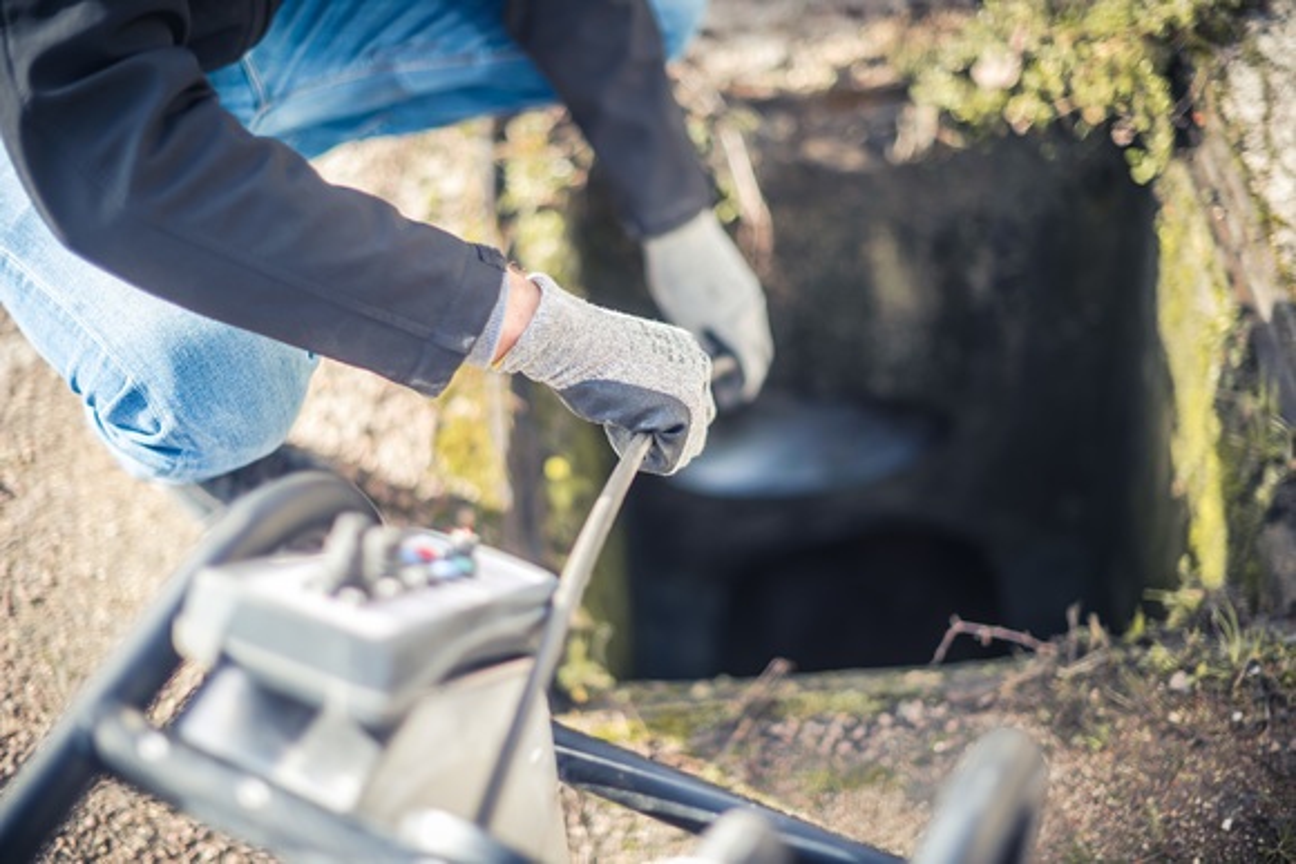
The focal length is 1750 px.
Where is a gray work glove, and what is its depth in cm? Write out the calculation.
Position in the image: (620, 373)
Opposite edges: (532, 318), (704, 429)
Span in the image = √((704 − 532)² + (429 − 318)²) = 205 px
Real span ≈ 13.0 cm
Depth = focal length × real span / span in the image = 1750 × 13.0 / 205 = 111.0 cm
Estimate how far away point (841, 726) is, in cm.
130.2
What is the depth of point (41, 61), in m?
0.96
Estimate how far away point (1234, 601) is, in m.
1.29
